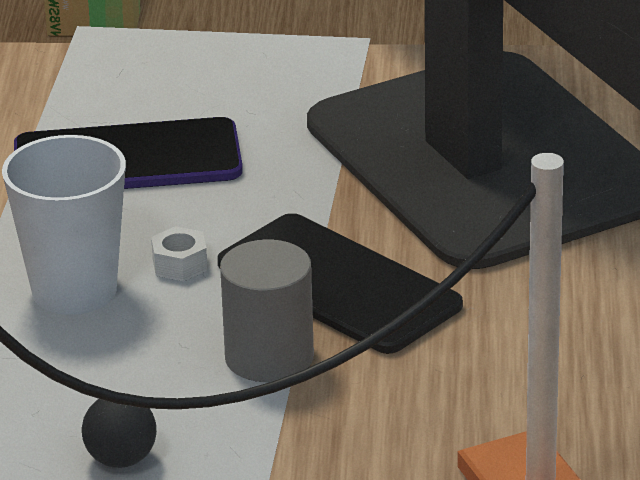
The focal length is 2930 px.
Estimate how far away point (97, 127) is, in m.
1.94
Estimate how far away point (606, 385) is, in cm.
169.5
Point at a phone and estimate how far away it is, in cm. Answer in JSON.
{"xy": [358, 284], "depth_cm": 177.3}
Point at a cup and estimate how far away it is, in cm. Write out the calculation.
Location: (68, 219)
Edges: (56, 136), (98, 308)
Size in the image = √((98 - 56)² + (308 - 136)²) = 177 px
True size ≈ 10.7 cm
Depth = focal length × true size / size in the image = 2930 × 10.7 / 177 = 177.1 cm
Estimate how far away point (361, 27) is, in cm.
330.0
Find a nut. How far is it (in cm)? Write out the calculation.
Location: (179, 253)
Edges: (152, 255), (206, 252)
Size in the image = √((206 - 152)² + (255 - 252)²) = 54 px
True size ≈ 3.3 cm
Depth = focal length × true size / size in the image = 2930 × 3.3 / 54 = 179.1 cm
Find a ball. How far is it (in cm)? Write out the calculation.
Location: (118, 433)
Edges: (82, 428), (154, 442)
Size in the image = √((154 - 82)² + (442 - 428)²) = 73 px
True size ≈ 4.0 cm
Depth = focal length × true size / size in the image = 2930 × 4.0 / 73 = 160.5 cm
